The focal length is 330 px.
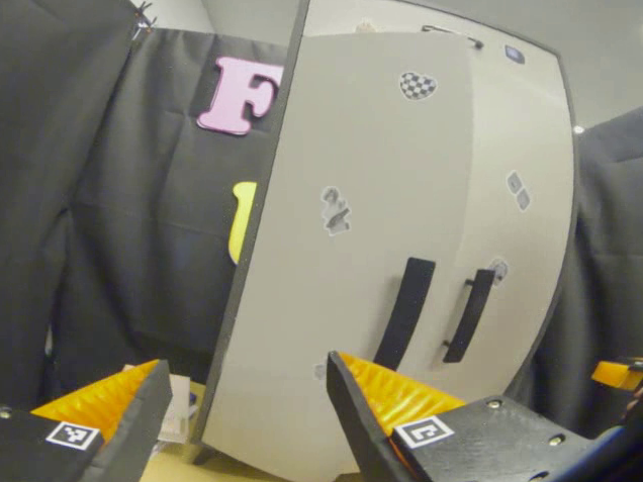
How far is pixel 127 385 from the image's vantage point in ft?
0.342

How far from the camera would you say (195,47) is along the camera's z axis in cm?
94.9

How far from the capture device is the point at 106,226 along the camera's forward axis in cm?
86.0

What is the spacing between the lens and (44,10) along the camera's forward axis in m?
0.415

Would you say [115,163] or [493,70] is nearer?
[493,70]

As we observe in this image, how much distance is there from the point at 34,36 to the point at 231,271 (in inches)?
41.13

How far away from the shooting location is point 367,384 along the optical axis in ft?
0.408

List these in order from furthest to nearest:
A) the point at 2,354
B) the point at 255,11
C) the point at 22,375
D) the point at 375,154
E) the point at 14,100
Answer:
the point at 255,11, the point at 22,375, the point at 2,354, the point at 14,100, the point at 375,154

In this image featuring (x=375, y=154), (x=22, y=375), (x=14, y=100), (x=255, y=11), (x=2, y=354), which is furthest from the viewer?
(x=255, y=11)

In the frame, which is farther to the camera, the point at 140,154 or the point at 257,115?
the point at 257,115

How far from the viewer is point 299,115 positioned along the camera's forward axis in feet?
1.392

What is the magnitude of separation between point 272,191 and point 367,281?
0.615ft

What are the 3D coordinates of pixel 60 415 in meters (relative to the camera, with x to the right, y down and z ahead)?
(-0.081, 0.075, 0.068)

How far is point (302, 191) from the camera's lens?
425mm

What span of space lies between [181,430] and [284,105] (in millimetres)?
883

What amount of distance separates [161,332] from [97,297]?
10.01 inches

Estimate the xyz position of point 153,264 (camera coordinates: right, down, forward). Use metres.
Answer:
(-0.529, 0.098, 0.929)

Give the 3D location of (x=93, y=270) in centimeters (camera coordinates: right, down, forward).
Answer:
(-72.4, 13.4, 85.7)

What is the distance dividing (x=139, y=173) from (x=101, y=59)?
1.651 feet

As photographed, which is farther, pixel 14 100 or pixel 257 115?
pixel 257 115

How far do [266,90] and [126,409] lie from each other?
1.176 m

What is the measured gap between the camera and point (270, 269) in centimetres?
43.7

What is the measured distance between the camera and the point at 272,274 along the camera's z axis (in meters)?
0.437
